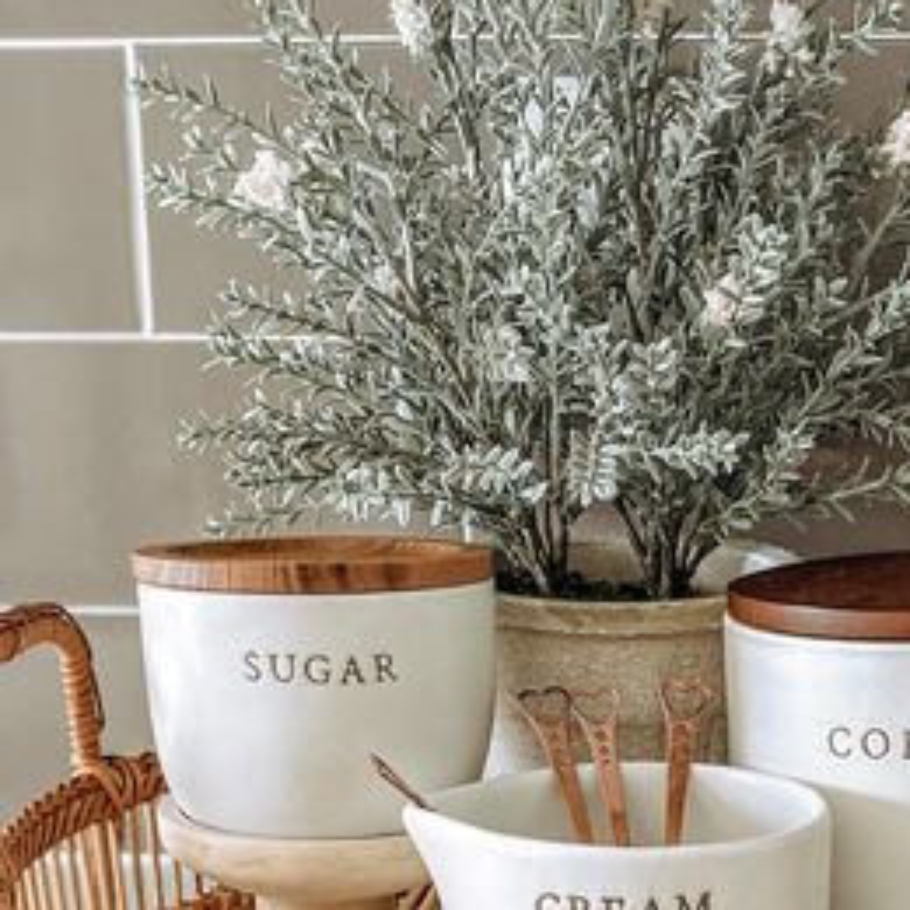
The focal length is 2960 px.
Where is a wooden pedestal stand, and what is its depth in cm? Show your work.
Location: (295, 901)
Edge pixels: (169, 855), (397, 908)
Size in pixels = √((397 − 169)² + (908 − 855)²) = 234 px
Physical size ≈ 7.5 cm
Depth = focal length × physical size / size in pixels = 2960 × 7.5 / 234 = 94.9 cm
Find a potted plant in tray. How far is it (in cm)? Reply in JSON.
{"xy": [596, 257], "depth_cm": 99.8}
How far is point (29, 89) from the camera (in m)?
1.163
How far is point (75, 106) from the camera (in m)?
1.164
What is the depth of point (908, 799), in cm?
88.5
